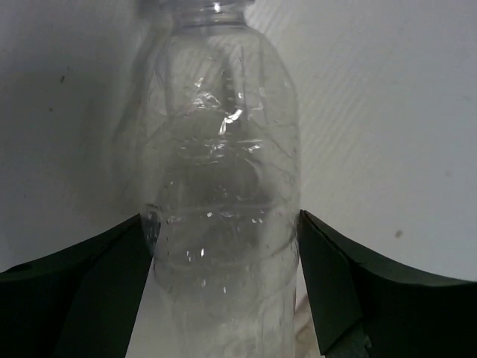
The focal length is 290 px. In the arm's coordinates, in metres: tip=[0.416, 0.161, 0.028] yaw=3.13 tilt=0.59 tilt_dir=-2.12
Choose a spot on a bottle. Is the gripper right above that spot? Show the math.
Bottle: at (219, 212)
Going straight down, the gripper lands at: (226, 215)
Error right in the image ≈ -0.004 m
Error up in the image ≈ 0.002 m
Image right, in the arm's axes = (cos(yaw), sin(yaw)) = (cos(3.13), sin(3.13)) = (-1.000, 0.012)
Image up, in the arm's axes = (-sin(yaw), cos(yaw)) = (-0.012, -1.000)
Move = error right * image right + error up * image up = -0.004 * (-1.000, 0.012) + 0.002 * (-0.012, -1.000) = (0.004, -0.002) m
New position = tip + move = (0.416, 0.161) + (0.004, -0.002) = (0.420, 0.159) m
Length of the move = sqrt(0.004^2 + (-0.002)^2) = 0.004 m
Lined up (within 0.02 m)? 0.004 < 0.02, so yes
